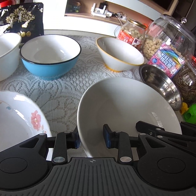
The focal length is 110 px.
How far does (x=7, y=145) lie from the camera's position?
13.5cm

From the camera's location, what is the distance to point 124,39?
1.407 feet

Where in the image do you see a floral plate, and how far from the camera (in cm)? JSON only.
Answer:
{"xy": [6, 120], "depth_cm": 15.7}

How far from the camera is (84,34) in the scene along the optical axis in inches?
56.27

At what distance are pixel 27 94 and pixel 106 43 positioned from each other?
280 mm

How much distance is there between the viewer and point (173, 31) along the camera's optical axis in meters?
0.350

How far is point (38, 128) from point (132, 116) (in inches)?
6.29

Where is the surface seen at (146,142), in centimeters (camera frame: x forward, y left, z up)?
(7.9, -3.9, -3.5)

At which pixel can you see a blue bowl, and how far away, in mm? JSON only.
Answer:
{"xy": [50, 57], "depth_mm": 266}

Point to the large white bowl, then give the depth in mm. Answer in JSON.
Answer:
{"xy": [126, 108], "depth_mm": 189}

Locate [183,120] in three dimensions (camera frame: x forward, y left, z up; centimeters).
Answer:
(31.7, -31.4, -7.8)

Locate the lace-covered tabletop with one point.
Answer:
(64, 90)

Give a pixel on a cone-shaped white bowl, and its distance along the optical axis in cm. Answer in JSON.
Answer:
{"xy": [120, 54], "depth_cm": 37.0}

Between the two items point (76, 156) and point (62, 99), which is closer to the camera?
point (76, 156)

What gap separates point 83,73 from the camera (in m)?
0.298

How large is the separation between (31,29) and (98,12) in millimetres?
1732

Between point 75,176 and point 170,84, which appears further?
point 170,84

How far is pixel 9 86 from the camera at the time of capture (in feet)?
0.677

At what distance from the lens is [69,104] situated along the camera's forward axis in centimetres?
23.0

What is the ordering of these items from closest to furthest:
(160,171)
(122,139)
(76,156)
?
(160,171), (122,139), (76,156)

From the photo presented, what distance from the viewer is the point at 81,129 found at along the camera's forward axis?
0.354 ft

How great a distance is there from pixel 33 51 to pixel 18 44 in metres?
0.046
